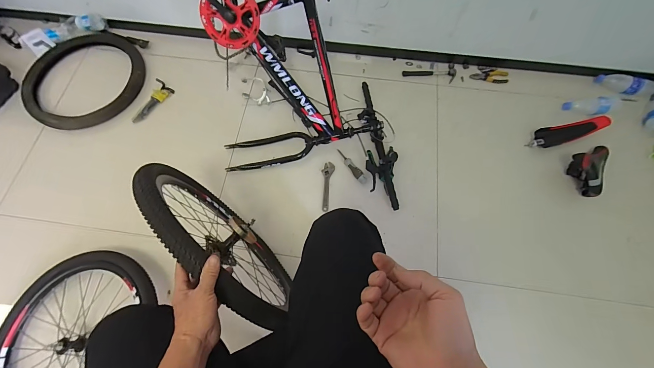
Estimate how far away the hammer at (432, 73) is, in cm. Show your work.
Edges: (402, 76), (455, 68)
Real size across the view ~ 22.5 cm
Size in the image = sqrt((455 - 402)**2 + (76 - 68)**2) = 54 px
Focal length ~ 290 px
Depth = focal length * real size / size in the image = 290 * 22.5 / 54 = 120.8 cm
